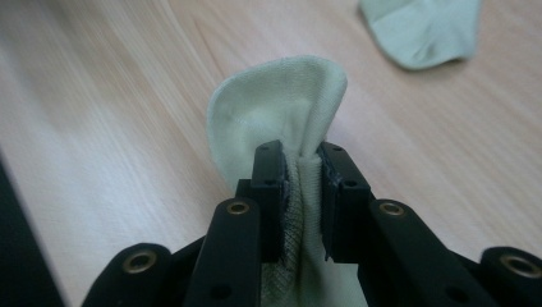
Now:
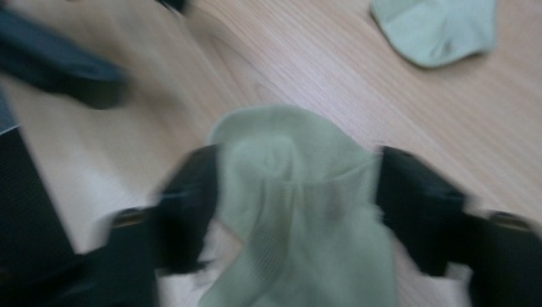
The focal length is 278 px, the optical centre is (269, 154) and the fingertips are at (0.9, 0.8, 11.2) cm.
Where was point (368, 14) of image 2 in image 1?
[357, 11]
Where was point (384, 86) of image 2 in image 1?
[367, 85]
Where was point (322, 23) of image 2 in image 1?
[311, 16]
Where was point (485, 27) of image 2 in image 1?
[466, 34]
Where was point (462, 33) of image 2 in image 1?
[445, 39]
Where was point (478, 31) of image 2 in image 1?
[460, 37]
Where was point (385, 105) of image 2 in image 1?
[367, 104]
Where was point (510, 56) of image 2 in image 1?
[487, 65]
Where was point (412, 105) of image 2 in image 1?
[393, 106]
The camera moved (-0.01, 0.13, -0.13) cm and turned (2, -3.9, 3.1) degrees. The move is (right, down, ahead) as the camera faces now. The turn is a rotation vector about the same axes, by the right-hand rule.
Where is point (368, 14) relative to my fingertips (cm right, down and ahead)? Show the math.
Same point in image 1: (357, 11)
Lens distortion: small
With the camera's turn undone = (357, 11) rotated by (-2, 3.9, -3.1) degrees = (369, 15)
Parallax in x = 369 - 368 = 1 px, too small to triangulate
Estimated depth: about 19.3 cm
Right of the camera = (x - centre x) * depth / focal length = (368 - 269) * 19.3 / 278 = 6.9 cm
Down from the camera = (y - centre y) * depth / focal length = (14 - 154) * 19.3 / 278 = -9.7 cm
Offset = (right, down, depth) - fingertips = (6.9, -9.7, 19.3) - (0.9, 0.8, 11.2) = (6.0, -10.5, 8.1) cm
Between the fingers? no
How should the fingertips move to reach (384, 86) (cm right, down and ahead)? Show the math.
Same point in image 1: (367, 85)
Lens distortion: small
With the camera's turn undone = (367, 85) rotated by (-2, 3.9, -3.1) degrees = (384, 88)
Parallax in y = 88 - 86 = 2 px, too small to triangulate
Estimated depth: about 17.0 cm
Right of the camera = (x - centre x) * depth / focal length = (384 - 269) * 17.0 / 278 = 7.0 cm
Down from the camera = (y - centre y) * depth / focal length = (86 - 154) * 17.0 / 278 = -4.2 cm
Offset = (right, down, depth) - fingertips = (7.0, -4.2, 17.0) - (0.9, 0.8, 11.2) = (6.1, -5.0, 5.8) cm
Between the fingers? no
